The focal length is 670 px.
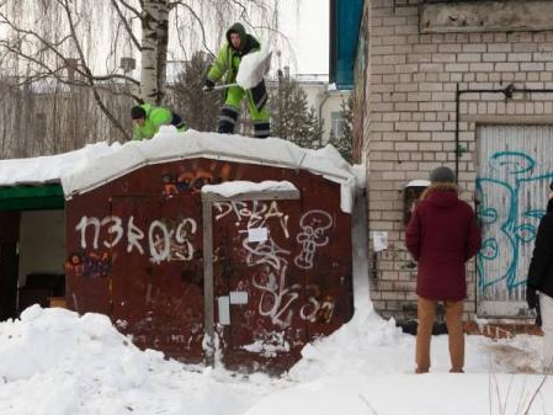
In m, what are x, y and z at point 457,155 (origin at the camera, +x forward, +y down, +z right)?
(6.89, -0.53, 1.84)

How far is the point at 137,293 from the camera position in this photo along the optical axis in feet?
23.0

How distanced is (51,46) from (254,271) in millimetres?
7616

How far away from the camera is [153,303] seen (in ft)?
23.0

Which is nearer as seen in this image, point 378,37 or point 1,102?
point 378,37

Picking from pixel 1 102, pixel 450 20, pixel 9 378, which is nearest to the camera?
pixel 9 378

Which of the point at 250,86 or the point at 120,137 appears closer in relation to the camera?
the point at 250,86

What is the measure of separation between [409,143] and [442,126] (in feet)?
1.23

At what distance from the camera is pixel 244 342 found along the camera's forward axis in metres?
6.92

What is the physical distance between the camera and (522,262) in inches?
270

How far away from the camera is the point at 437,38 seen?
6.98 metres

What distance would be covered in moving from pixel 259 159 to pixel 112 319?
229 cm

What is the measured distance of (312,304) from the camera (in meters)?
6.86

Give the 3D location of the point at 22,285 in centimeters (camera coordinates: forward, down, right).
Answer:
(1163, 136, -446)

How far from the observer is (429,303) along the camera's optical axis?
5346 millimetres

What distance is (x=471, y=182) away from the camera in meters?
6.86

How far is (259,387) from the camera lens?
636 centimetres

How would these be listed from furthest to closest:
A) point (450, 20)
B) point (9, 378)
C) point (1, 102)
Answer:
point (1, 102)
point (450, 20)
point (9, 378)

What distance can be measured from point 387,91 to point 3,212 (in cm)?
730

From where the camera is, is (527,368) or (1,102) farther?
(1,102)

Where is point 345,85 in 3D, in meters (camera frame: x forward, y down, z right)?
(15.14, -2.74, 1.55)

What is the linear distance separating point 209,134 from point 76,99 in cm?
1049

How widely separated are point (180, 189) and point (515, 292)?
3.59 meters
